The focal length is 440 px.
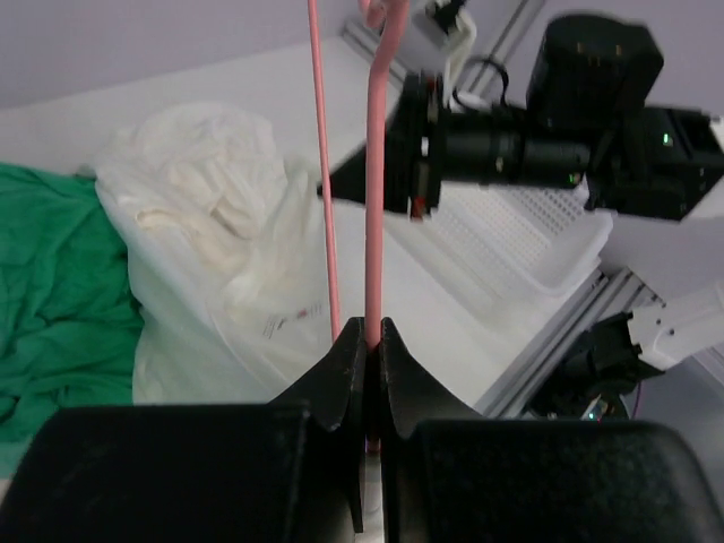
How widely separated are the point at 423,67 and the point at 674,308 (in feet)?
2.290

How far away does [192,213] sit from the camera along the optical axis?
1.774 ft

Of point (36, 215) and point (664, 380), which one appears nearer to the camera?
point (36, 215)

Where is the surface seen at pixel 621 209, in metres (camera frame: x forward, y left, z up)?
(0.321, -0.186, 0.046)

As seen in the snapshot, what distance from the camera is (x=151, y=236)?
18.91 inches

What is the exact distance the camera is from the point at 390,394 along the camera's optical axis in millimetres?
84

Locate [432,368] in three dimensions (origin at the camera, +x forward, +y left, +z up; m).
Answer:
(0.600, -0.088, -0.130)

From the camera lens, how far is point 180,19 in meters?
0.666

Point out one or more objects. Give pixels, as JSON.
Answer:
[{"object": "hanger", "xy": [373, 204]}]

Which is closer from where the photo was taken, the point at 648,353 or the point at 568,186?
the point at 568,186

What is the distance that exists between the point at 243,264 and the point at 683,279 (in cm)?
76.2

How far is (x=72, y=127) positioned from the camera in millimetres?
608

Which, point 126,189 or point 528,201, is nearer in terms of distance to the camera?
point 126,189

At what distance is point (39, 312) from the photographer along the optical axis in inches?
16.88

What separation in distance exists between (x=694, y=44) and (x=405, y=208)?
565 millimetres

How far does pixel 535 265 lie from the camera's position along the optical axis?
2.506ft

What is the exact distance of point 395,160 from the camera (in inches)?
13.09

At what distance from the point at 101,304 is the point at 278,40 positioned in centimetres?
62.4
